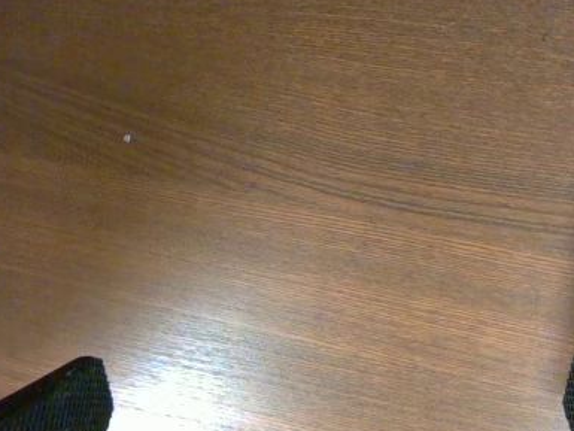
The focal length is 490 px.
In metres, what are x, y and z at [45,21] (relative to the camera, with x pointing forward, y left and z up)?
(0.376, 0.177, 0.143)

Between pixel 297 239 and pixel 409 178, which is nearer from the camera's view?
pixel 409 178

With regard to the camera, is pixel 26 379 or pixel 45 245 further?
pixel 26 379

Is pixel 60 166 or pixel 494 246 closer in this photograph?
pixel 494 246

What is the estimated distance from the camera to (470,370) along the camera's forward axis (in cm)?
31.7

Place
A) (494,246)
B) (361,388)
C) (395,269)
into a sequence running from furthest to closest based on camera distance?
(361,388)
(395,269)
(494,246)

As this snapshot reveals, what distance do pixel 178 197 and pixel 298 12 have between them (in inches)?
6.13

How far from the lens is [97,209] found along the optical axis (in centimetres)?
38.9

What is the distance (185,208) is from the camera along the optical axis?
1.196ft

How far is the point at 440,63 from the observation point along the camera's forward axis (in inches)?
11.45

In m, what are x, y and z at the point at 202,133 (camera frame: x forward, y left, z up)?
(0.350, 0.059, 0.058)

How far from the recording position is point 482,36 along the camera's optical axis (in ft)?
0.920

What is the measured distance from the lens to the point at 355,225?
32.6cm

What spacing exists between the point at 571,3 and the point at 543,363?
0.224m

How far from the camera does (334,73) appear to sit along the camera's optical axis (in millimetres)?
313

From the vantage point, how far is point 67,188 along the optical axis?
0.394 metres

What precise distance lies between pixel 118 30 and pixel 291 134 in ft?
0.485

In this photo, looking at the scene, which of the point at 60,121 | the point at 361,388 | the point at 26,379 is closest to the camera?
the point at 361,388

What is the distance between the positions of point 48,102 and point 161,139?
9.9 centimetres

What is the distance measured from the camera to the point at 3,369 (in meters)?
0.448

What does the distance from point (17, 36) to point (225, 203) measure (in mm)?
206

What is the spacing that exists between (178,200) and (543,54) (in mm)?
264

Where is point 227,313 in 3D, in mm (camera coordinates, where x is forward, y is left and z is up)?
(369, 43, -73)
